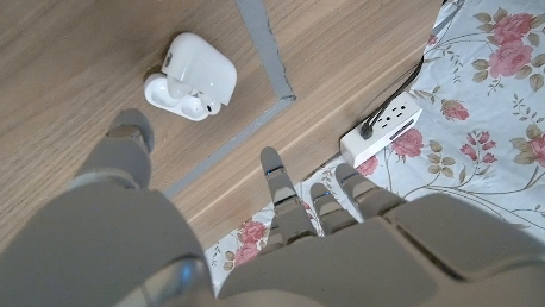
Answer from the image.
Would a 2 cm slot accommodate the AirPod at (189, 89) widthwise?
No.
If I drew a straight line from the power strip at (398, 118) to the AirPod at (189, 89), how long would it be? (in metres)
0.394 m.
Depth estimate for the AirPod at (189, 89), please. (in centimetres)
18.0 cm.
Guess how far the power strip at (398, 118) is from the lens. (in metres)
0.456 m.
